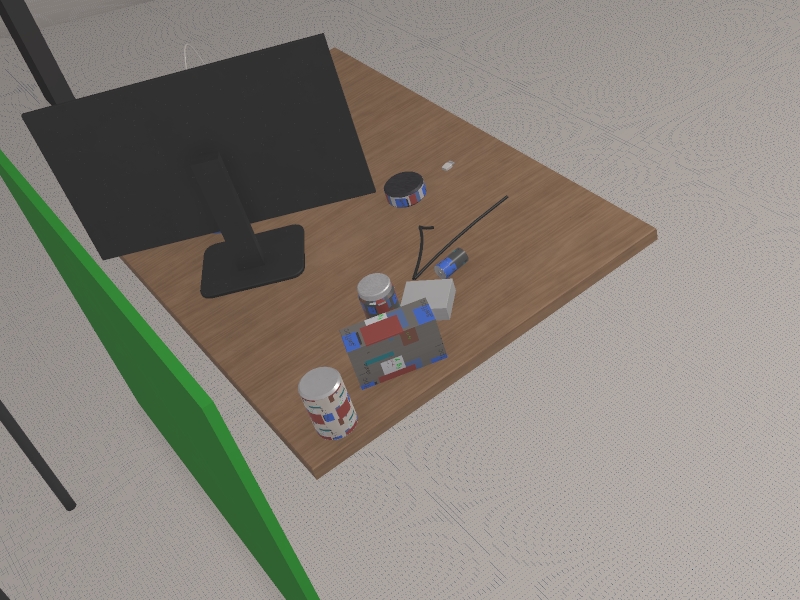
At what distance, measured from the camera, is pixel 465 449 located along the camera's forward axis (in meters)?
2.643

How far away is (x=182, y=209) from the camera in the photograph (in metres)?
2.176

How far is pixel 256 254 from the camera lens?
87.77 inches

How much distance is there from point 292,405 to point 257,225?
56.1cm

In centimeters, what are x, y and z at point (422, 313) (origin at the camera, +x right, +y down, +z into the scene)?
(3.9, 2.3, 189.3)

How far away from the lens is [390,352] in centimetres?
189.6

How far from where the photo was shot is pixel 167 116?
203.6cm

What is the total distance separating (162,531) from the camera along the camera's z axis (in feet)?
8.833

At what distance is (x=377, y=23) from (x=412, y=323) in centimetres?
268.8

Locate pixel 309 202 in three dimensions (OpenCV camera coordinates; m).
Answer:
(-0.179, -0.193, 2.187)

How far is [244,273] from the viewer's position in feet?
7.367

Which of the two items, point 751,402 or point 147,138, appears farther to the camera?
point 751,402

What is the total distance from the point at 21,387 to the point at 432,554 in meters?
1.447

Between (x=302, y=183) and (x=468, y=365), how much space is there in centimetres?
51.3

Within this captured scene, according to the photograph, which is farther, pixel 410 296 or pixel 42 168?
pixel 42 168

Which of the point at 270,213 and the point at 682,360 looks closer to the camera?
the point at 270,213

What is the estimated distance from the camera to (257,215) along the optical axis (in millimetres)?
2199
